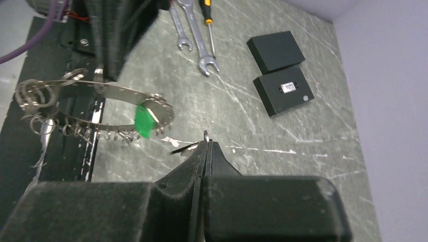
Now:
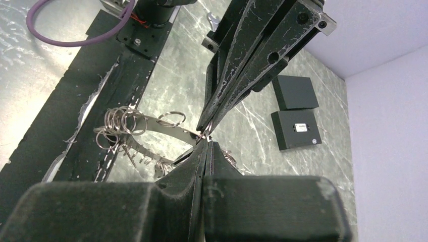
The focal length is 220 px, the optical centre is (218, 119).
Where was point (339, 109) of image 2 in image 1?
[330, 56]
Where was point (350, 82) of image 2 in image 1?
[338, 24]
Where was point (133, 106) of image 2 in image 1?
[98, 112]
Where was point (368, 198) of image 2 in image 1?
[373, 142]
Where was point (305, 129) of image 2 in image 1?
[293, 88]
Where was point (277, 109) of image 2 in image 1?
[259, 74]
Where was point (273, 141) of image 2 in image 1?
[260, 109]
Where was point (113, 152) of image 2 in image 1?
[88, 163]
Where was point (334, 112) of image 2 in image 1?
[325, 61]
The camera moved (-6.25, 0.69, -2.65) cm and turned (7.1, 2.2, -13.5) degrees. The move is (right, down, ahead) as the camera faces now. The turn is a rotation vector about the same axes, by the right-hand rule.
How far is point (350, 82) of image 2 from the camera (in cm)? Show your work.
Match in image 1: (338, 24)
Lens distortion: small
Without the rotation = (338, 24) rotated by (-7.1, -2.2, 13.5) degrees = (338, 84)
Disparity in x = 338 - 350 = -12 px
Pixels from centre = 338 - 218 = 120 px
Depth = (focal length * move right - pixels from centre * move ahead) / disparity = (220 * (-6.25) - 120 * (-2.65)) / (-12) = (-1375 - (-318)) / (-12) = -1057 / (-12) = 88.1 cm
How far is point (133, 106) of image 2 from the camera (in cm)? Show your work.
Match in image 1: (98, 112)
Lens distortion: small
Without the rotation = (98, 112) rotated by (-7.1, -2.2, 13.5) degrees = (89, 110)
Disparity in x = 89 - 133 = -44 px
Pixels from centre = 89 - 218 = -129 px
Depth = (focal length * move right - pixels from centre * move ahead) / disparity = (220 * (-6.25) - (-129) * (-2.65)) / (-44) = (-1375 - 341.85) / (-44) = -1716.85 / (-44) = 39.0 cm
